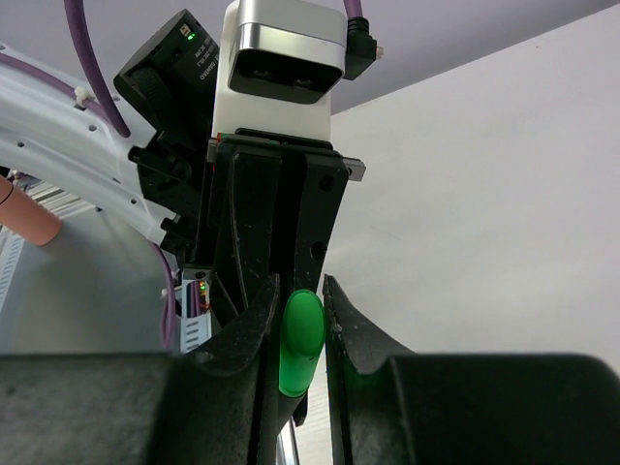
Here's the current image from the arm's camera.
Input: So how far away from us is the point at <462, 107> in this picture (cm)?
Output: 57.6 centimetres
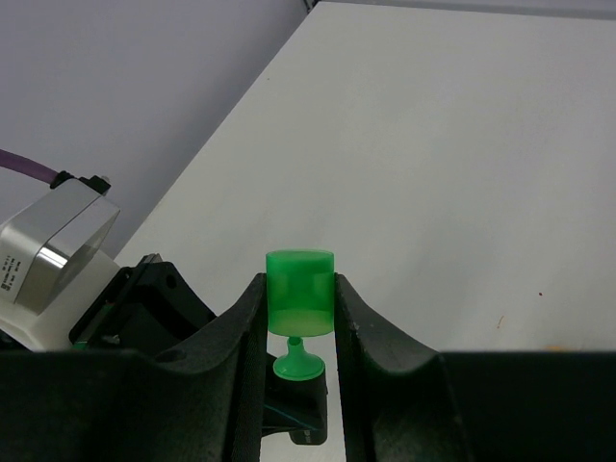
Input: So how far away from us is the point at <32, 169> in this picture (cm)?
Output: 15.8 centimetres
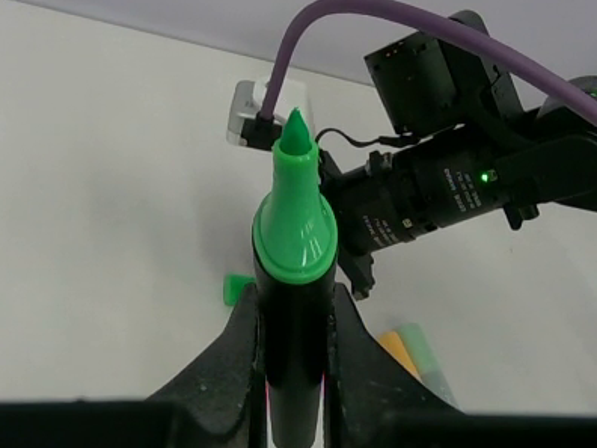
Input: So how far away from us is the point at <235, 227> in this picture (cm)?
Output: 51.0 centimetres
